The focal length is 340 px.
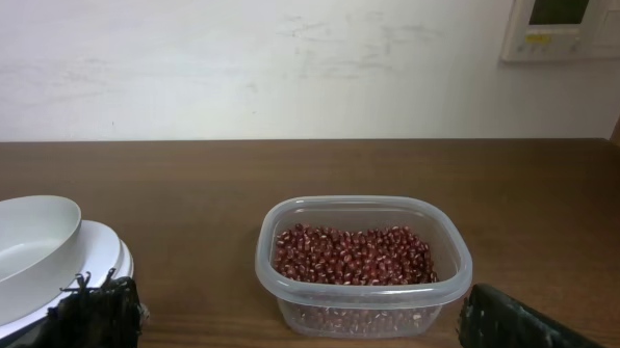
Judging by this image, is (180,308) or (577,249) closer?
(180,308)

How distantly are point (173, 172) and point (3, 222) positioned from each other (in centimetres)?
23.6

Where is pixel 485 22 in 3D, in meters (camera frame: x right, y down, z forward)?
(0.279, -0.242, 0.537)

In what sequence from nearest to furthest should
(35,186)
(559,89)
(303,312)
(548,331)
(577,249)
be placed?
(548,331), (303,312), (577,249), (35,186), (559,89)

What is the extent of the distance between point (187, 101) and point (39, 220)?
1.115 ft

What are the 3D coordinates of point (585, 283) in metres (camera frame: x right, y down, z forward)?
(0.264, 0.105, 0.324)

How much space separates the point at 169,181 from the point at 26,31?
0.355m

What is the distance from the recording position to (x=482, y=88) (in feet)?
1.924

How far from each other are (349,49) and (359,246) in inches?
14.76

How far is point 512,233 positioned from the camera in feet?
1.278

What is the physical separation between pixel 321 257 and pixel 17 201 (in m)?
0.278

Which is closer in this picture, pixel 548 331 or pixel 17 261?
pixel 548 331

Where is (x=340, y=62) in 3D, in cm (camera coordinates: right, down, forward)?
(5.1, -18.7, 56.6)

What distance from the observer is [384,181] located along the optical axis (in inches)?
19.42

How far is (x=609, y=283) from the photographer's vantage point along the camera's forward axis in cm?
32.4

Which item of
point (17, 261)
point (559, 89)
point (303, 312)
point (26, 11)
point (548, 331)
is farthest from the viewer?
point (559, 89)

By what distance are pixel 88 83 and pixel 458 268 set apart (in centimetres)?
63.8

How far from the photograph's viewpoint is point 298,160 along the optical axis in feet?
1.826

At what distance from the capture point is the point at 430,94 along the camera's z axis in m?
0.591

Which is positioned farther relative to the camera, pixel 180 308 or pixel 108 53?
pixel 108 53

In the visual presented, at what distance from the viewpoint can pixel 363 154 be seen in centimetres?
57.5

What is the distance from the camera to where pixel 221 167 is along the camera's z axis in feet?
1.757

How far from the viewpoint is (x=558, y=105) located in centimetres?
60.0
